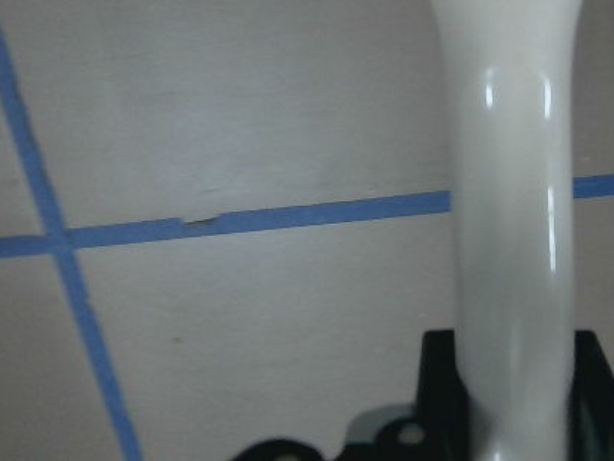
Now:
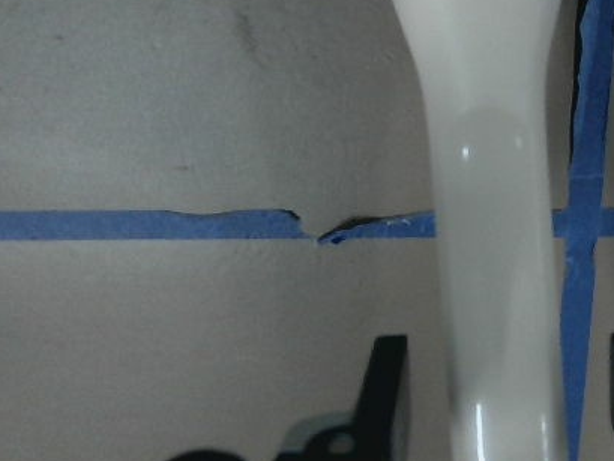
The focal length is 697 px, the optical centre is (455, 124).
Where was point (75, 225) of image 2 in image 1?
out of view
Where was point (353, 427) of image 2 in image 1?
on the gripper
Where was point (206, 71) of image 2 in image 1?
out of view
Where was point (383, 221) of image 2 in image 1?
out of view
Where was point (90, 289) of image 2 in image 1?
out of view
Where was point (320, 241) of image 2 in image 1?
out of view
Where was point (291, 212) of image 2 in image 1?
out of view
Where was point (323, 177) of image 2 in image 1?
out of view
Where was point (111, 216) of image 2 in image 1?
out of view
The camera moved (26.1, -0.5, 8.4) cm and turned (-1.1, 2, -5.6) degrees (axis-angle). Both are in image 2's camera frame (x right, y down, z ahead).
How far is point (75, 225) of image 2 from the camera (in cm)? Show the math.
Match in image 1: out of view, so can't triangulate
Depth ≈ 20.7 cm
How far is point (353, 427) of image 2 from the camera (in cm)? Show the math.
Match in image 1: it moves with the camera, so can't triangulate
Depth ≈ 11.7 cm
